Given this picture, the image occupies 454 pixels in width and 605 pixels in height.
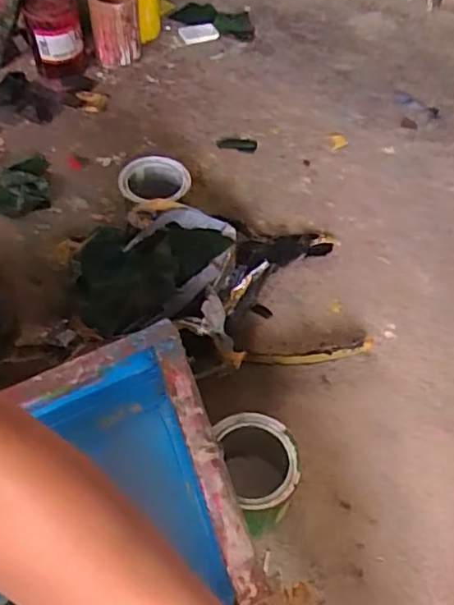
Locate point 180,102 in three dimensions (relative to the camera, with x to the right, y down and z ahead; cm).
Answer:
(-9.3, -39.9, 117.9)

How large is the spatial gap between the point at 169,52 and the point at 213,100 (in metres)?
0.186

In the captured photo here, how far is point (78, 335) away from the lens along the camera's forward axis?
0.841 m

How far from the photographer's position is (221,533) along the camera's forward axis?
555 millimetres

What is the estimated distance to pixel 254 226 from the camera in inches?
39.58

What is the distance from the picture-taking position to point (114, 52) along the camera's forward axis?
119.8 centimetres

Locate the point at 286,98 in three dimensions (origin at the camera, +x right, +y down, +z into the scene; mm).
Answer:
(121, -416, 1205)

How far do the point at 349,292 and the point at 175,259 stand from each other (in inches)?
11.45

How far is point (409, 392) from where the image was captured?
2.739 ft

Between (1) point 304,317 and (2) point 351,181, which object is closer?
(1) point 304,317

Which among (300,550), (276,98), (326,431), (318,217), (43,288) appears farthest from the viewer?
(276,98)

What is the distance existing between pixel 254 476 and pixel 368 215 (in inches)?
20.22

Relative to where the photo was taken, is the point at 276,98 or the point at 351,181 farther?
the point at 276,98

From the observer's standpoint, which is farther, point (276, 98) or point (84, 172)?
point (276, 98)

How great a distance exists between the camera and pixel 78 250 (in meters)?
0.926

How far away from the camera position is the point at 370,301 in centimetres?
92.7

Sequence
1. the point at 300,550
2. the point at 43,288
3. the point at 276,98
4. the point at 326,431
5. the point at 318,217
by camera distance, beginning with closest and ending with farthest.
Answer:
the point at 300,550 → the point at 326,431 → the point at 43,288 → the point at 318,217 → the point at 276,98

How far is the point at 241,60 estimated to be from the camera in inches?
50.29

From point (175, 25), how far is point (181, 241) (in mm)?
684

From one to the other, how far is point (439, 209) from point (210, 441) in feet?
2.207

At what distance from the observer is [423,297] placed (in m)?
0.938

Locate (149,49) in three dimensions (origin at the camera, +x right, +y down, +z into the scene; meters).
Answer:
(-0.164, -0.532, 1.250)

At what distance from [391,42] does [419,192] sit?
0.486 m
